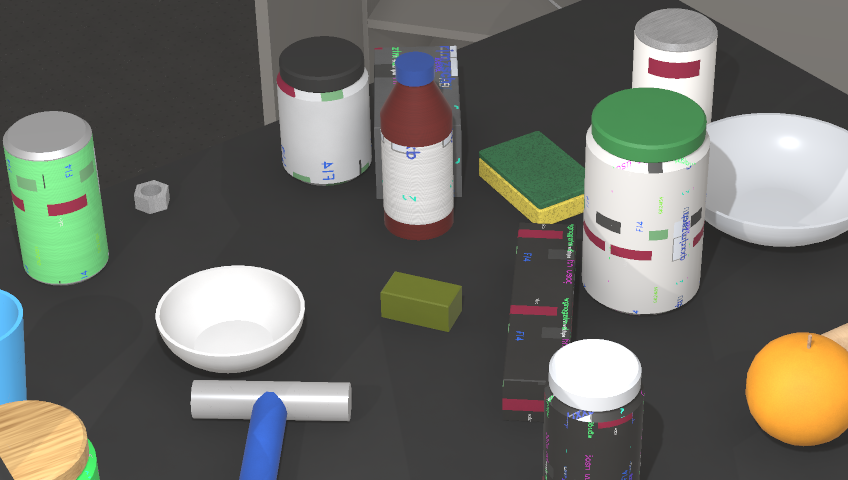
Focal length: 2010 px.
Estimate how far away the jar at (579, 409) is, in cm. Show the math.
Actual size ≈ 6.2 cm
Opposite edges: (544, 409), (642, 409)
Apparent size = 642 − 544 = 98 px
Depth = focal length × actual size / apparent size = 2010 × 6.2 / 98 = 127.2 cm
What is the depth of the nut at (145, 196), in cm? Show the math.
Actual size ≈ 2.7 cm
Opposite edges: (134, 198), (168, 195)
Apparent size = √((168 − 134)² + (198 − 195)²) = 34 px
Depth = focal length × actual size / apparent size = 2010 × 2.7 / 34 = 159.6 cm
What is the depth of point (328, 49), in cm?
162.2
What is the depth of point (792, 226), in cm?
158.2
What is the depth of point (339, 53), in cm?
161.6
